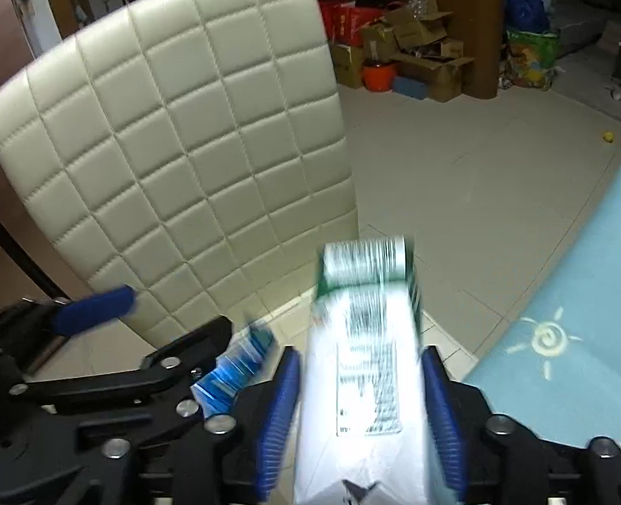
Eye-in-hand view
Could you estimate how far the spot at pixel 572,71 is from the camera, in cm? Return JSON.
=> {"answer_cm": 204.3}
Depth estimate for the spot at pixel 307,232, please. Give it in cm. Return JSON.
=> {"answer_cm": 53.0}
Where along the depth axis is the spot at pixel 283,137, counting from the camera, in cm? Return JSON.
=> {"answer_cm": 41.4}
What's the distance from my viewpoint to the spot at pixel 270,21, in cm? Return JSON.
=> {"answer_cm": 32.5}
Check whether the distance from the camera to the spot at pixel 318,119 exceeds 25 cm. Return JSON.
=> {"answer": true}
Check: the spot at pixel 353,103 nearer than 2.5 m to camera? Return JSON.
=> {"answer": true}
